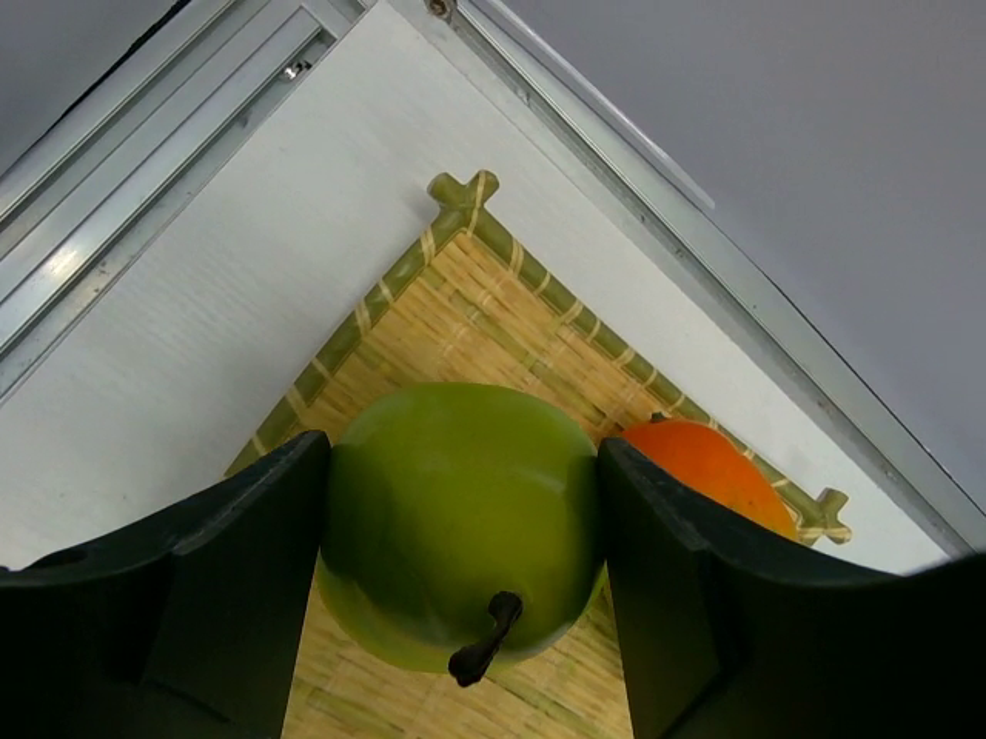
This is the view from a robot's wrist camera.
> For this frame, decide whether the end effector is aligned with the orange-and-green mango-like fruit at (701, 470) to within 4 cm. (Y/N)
N.
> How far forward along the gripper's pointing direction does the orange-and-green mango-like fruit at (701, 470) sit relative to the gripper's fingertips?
1.8 cm.
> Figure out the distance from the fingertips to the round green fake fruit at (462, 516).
3.9 cm.
